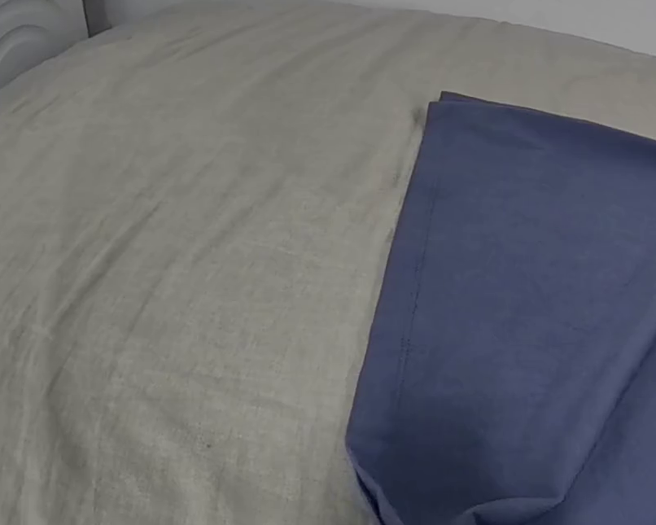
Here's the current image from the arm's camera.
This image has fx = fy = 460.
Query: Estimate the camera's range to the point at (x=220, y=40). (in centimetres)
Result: about 72.1 cm
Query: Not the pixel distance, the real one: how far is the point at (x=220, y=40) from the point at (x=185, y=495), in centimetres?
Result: about 72.8 cm
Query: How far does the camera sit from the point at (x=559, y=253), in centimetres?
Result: about 25.6 cm
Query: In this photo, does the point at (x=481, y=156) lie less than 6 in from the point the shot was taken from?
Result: no
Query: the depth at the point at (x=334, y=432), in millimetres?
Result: about 183 mm
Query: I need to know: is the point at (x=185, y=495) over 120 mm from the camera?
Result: yes
